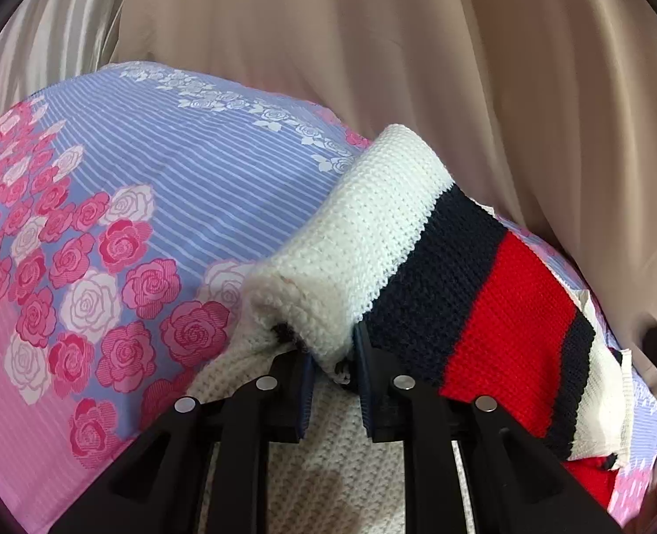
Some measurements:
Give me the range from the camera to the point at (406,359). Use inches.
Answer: 4.2 in
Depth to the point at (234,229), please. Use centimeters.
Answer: 13.1 cm
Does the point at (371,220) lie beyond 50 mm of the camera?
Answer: yes
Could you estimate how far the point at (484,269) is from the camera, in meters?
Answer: 0.140 m
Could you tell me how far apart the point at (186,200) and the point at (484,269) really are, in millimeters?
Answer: 173 mm
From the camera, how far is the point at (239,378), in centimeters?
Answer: 9.0 cm
